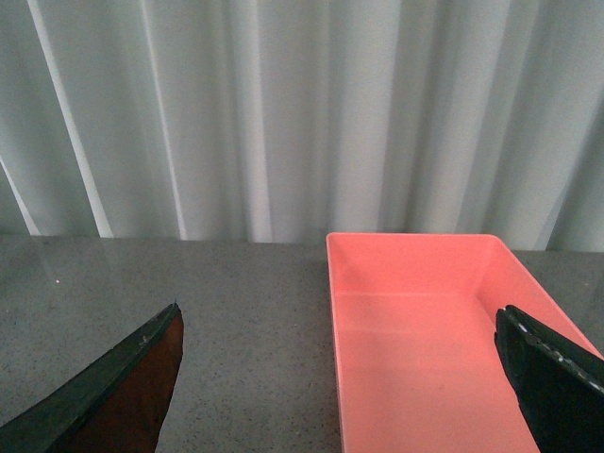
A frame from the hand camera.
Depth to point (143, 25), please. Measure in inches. 20.8
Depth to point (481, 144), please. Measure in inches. 23.5
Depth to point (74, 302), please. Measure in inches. 22.0
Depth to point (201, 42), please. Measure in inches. 22.3
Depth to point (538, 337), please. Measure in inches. 3.3
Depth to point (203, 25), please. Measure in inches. 21.9
